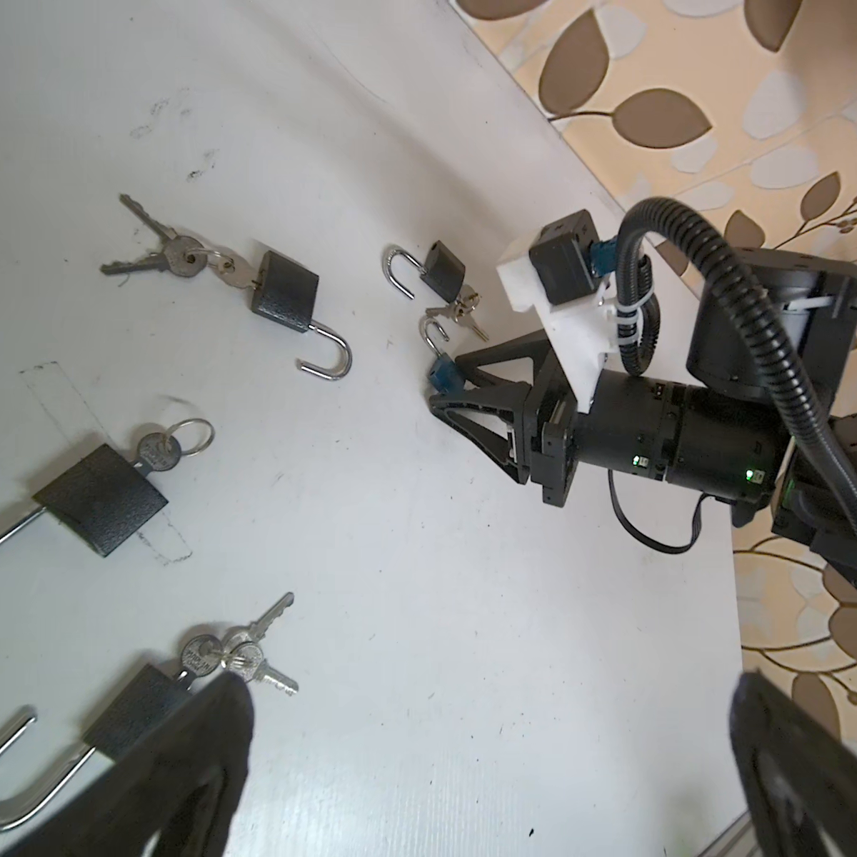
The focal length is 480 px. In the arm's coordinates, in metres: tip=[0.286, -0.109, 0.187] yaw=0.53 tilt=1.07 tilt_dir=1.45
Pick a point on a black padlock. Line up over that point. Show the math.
Black padlock: at (136, 709)
Where the gripper would land: (184, 644)
Offset right in the picture ≈ -0.015 m
Offset up in the picture ≈ -0.020 m
Picture right, in the arm's axes = (cos(yaw), sin(yaw)) = (cos(0.53), sin(0.53)) = (0.863, 0.506)
Picture up, in the arm's axes = (-sin(yaw), cos(yaw)) = (-0.506, 0.863)
Move = offset right × picture right + offset up × picture up = -0.015 × (0.863, 0.506) + (-0.020) × (-0.506, 0.863) = (-0.003, -0.025) m
Target = tip + move = (0.286, -0.109) + (-0.003, -0.025) = (0.283, -0.134) m
Distance to move = √((-0.003)² + (-0.025)²) = 0.025 m
Already lined up (within 0.02 m)? 0.025 ≥ 0.02, so no
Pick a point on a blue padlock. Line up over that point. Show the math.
Blue padlock: at (443, 376)
Where the gripper would land: (184, 644)
Offset right in the picture ≈ 0.129 m
Offset up in the picture ≈ 0.151 m
Picture right, in the arm's axes = (cos(yaw), sin(yaw)) = (cos(0.53), sin(0.53)) = (0.863, 0.506)
Picture up, in the arm's axes = (-sin(yaw), cos(yaw)) = (-0.506, 0.863)
Move = offset right × picture right + offset up × picture up = 0.129 × (0.863, 0.506) + 0.151 × (-0.506, 0.863) = (0.035, 0.196) m
Target = tip + move = (0.286, -0.109) + (0.035, 0.196) = (0.321, 0.087) m
Distance to move = √(0.035² + 0.196²) = 0.199 m
Already lined up (within 0.02 m)? 0.199 ≥ 0.02, so no
